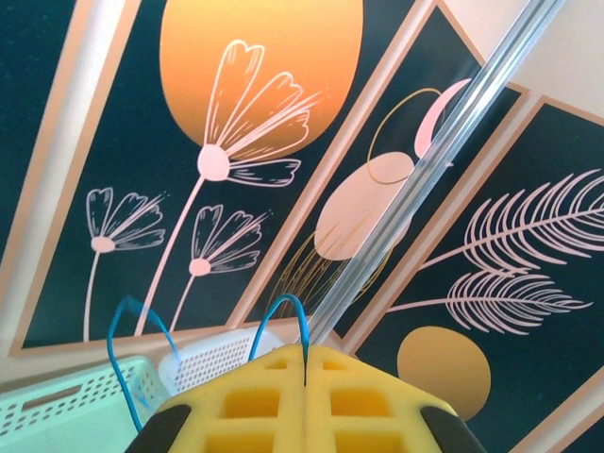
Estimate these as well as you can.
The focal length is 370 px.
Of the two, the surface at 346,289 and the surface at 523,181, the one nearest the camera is the surface at 523,181.
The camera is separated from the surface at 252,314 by 71 centimetres.
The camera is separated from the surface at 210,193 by 48 centimetres.
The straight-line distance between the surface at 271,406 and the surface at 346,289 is 78 centimetres.
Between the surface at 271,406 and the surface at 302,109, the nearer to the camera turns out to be the surface at 271,406.
